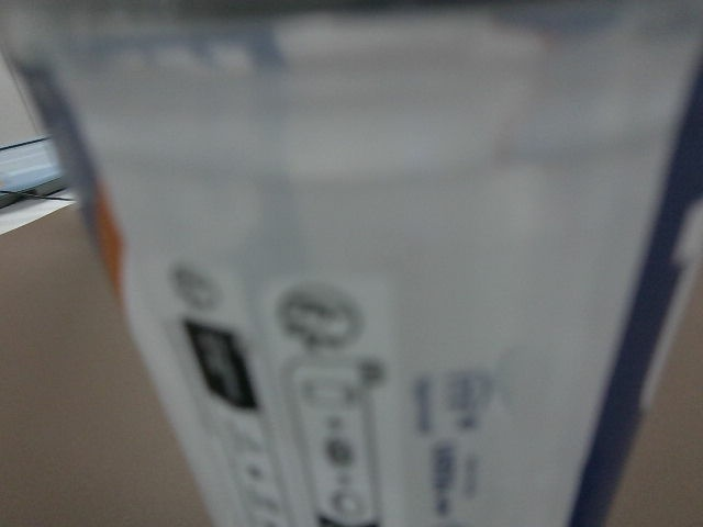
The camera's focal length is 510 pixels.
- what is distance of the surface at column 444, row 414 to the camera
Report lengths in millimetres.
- About 92 millimetres.
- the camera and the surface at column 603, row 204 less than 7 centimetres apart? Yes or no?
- No.
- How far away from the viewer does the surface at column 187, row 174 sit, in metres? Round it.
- About 0.09 metres.
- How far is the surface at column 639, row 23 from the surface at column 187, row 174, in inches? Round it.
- About 7 inches.
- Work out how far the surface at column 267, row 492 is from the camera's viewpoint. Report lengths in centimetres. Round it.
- About 13 centimetres.
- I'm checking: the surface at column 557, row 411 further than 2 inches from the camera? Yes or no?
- Yes.
